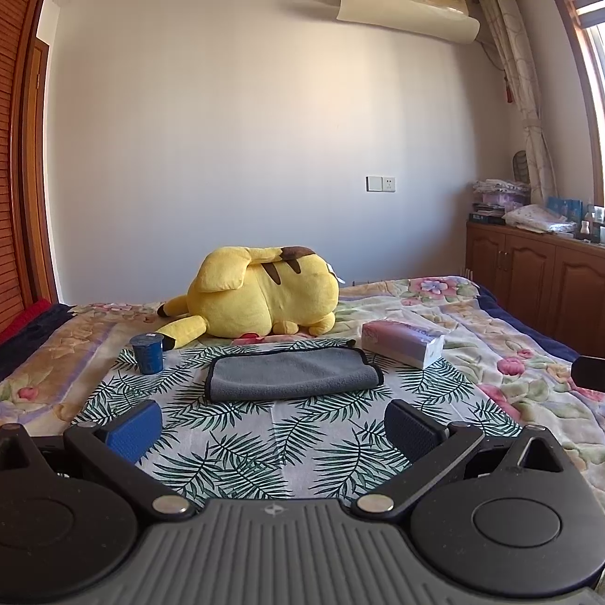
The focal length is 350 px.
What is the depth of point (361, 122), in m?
1.643
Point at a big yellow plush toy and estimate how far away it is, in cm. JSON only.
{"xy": [245, 291], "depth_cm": 82.8}
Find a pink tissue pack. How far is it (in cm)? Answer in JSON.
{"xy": [413, 345], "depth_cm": 61.8}
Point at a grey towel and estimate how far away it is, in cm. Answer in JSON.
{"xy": [276, 374], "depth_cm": 60.4}
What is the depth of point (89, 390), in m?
0.589
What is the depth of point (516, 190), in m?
1.494
